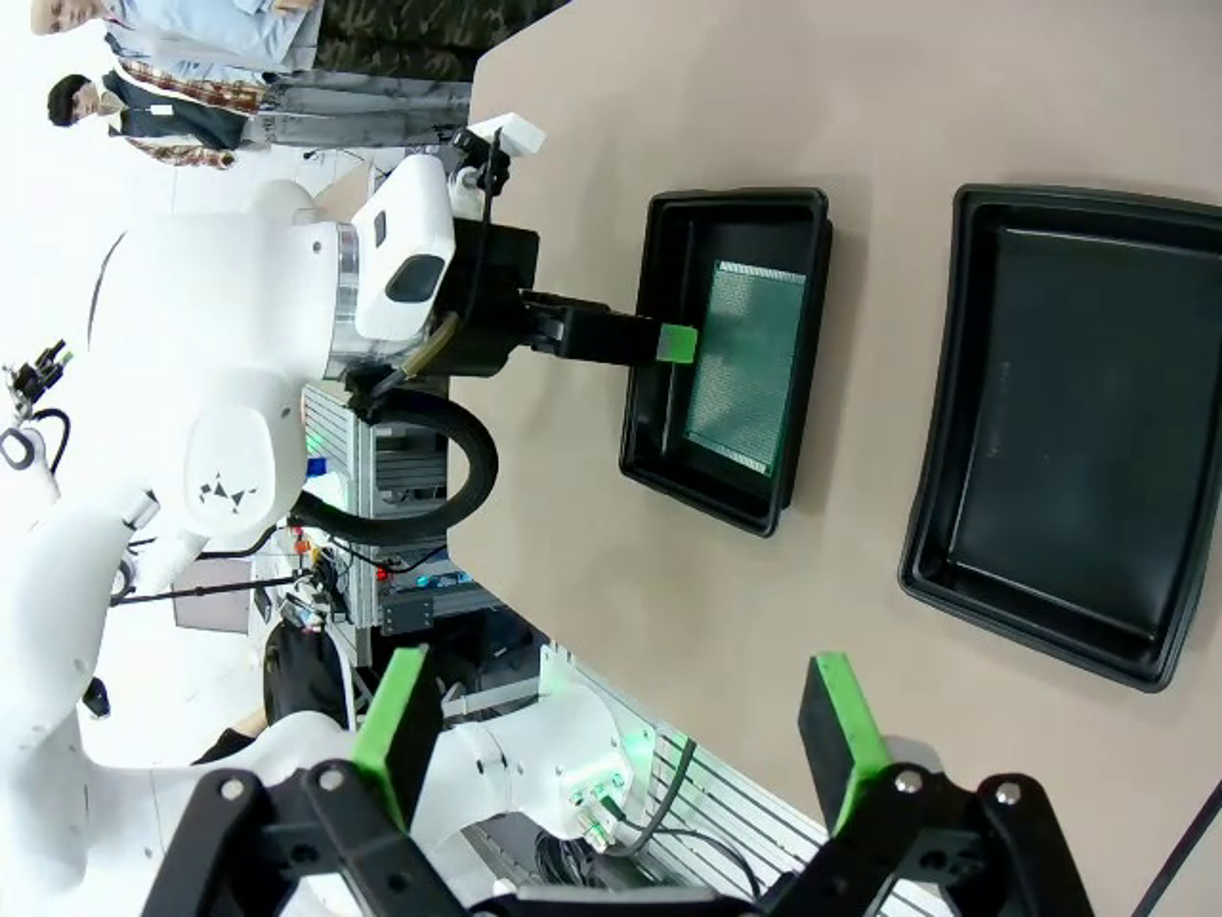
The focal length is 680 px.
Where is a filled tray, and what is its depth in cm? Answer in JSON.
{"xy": [659, 430], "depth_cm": 46.3}
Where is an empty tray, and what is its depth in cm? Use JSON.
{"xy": [1070, 423], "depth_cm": 25.2}
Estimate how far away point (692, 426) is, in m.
0.45
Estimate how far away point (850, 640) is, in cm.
36.0
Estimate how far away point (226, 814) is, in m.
0.08
